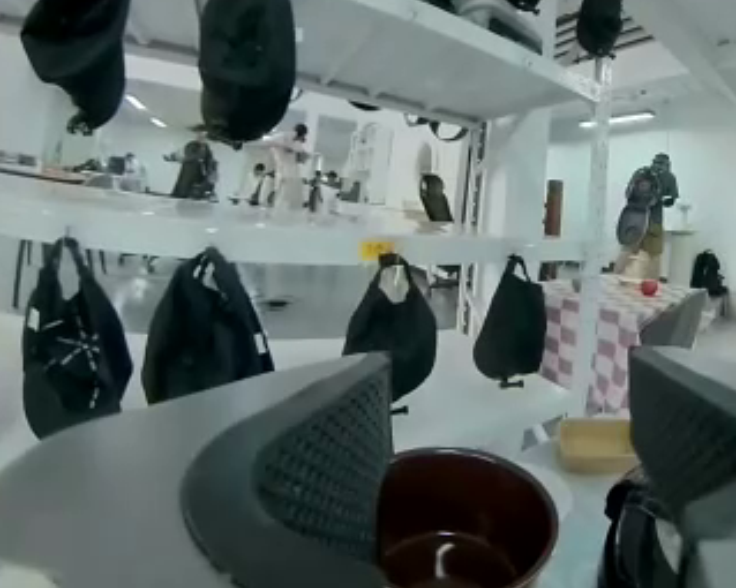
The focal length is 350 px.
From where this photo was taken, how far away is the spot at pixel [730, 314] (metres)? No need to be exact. About 2.58 metres.
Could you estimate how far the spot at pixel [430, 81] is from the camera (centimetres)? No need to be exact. About 84 centimetres.
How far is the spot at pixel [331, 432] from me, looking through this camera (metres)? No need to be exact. About 0.09 metres.
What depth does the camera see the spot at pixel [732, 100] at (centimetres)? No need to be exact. About 194 centimetres.
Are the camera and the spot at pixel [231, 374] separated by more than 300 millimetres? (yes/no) Yes.
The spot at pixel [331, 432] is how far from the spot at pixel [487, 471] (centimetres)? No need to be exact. About 42 centimetres.
